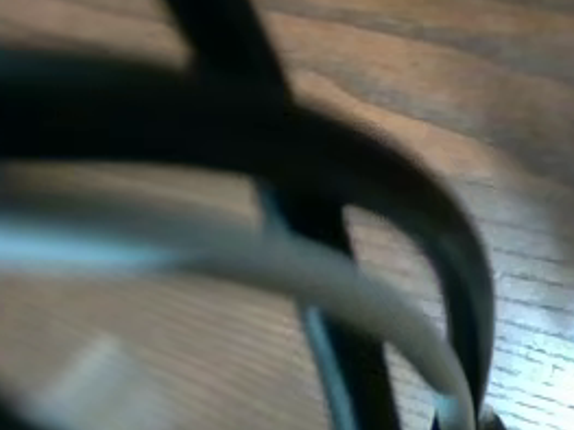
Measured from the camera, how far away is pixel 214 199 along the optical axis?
21.7cm

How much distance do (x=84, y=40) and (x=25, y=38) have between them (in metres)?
0.036

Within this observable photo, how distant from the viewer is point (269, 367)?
0.213m

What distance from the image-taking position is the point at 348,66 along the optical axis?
17.6cm

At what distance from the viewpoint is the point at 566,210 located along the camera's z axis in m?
0.142

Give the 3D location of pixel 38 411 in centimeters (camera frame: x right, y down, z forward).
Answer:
(-10.1, 8.2, 31.4)

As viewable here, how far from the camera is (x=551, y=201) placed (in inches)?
5.68

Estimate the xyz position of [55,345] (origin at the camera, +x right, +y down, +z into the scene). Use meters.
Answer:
(-0.088, 0.051, 0.295)

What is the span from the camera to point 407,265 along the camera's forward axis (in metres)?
0.175

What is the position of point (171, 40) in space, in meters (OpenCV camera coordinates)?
(-0.033, -0.051, 0.220)

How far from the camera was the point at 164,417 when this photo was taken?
25.4 centimetres

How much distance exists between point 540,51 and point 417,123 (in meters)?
0.034

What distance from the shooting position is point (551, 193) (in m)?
0.144

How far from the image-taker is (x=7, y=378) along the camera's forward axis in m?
0.327
